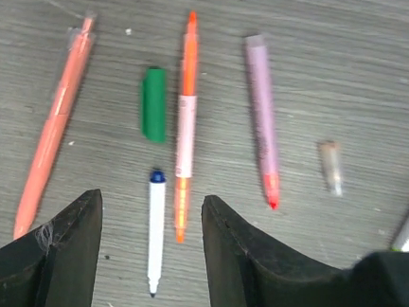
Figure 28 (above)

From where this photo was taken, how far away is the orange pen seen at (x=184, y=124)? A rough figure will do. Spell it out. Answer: two hundred twelve millimetres
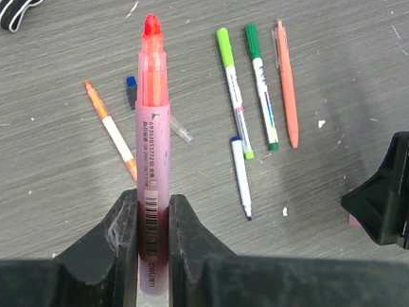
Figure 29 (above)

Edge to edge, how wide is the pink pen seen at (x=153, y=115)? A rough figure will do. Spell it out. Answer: eleven millimetres
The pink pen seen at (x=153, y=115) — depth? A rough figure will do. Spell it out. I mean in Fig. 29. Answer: one hundred eleven millimetres
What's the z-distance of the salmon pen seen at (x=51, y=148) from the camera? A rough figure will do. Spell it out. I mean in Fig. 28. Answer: two hundred fourteen millimetres
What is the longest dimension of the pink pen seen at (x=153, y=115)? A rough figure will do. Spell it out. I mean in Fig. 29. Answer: ninety-four millimetres
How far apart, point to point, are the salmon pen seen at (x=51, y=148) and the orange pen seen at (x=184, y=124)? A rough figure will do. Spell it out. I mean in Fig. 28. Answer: seventy-seven millimetres
